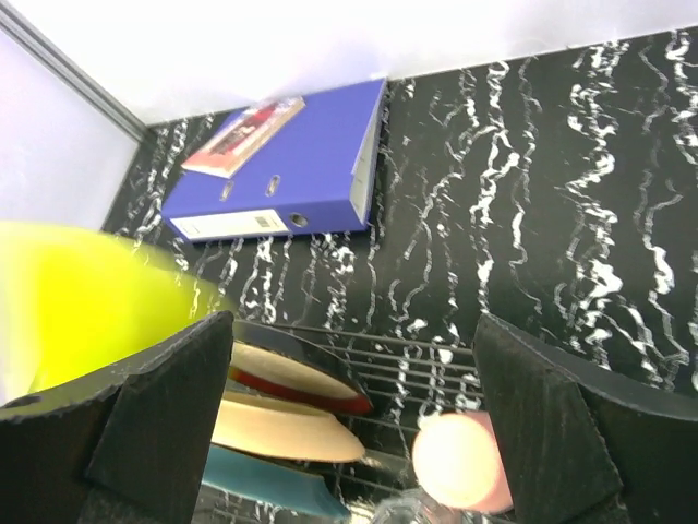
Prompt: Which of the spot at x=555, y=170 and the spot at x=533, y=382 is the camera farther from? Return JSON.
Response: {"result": "spot at x=555, y=170"}

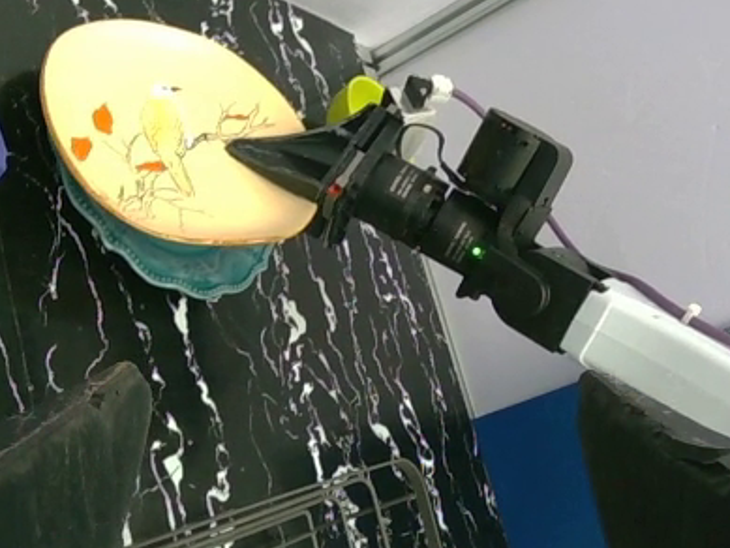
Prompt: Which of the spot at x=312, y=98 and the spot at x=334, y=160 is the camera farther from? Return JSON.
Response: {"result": "spot at x=312, y=98"}

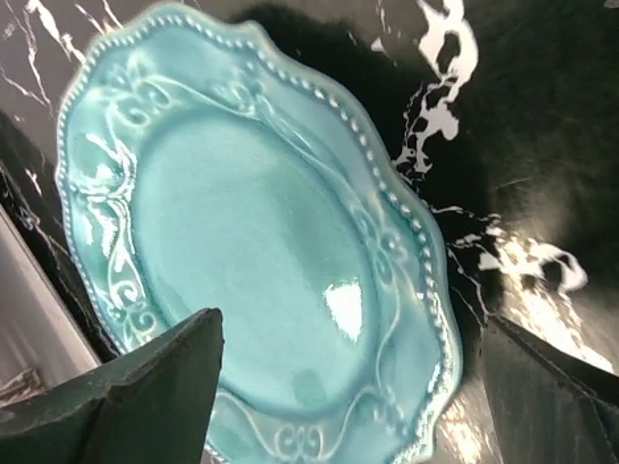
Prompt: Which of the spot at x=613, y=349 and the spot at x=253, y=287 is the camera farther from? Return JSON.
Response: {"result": "spot at x=253, y=287"}

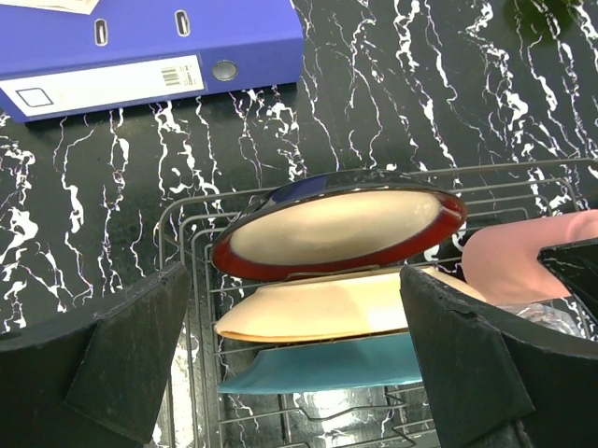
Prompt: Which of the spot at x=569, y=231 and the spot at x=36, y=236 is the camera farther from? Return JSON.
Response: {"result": "spot at x=36, y=236"}

